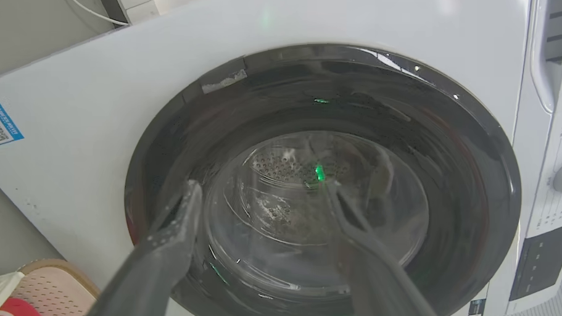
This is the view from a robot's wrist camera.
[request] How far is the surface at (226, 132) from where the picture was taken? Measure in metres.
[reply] It's about 0.336 metres away.
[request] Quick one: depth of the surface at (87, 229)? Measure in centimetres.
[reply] Roughly 48.2 centimetres from the viewpoint.
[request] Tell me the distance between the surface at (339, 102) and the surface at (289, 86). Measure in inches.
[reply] About 2.1 inches, straight-line.
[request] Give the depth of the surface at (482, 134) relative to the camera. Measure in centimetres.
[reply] Maybe 30.0 centimetres.
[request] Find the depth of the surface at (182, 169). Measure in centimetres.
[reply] 36.5 centimetres from the camera.
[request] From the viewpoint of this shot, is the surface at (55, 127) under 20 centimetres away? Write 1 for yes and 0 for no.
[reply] 0
